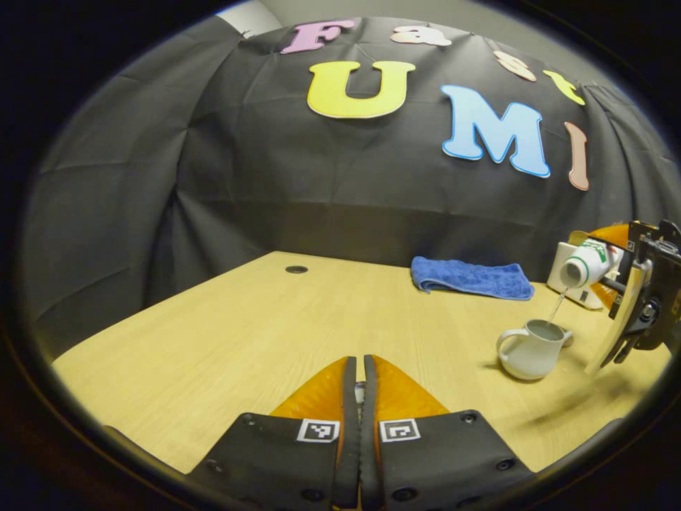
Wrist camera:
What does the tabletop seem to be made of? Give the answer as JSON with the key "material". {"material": "wood"}
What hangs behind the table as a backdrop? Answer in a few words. A dark, wrinkled cloth
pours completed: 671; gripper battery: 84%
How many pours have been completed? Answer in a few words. 671 pours
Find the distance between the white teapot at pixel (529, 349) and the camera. 17.5 cm
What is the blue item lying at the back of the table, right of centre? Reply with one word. Towel
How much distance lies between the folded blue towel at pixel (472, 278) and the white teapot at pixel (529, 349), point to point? 35.2 cm
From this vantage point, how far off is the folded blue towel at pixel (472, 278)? 50.2 cm
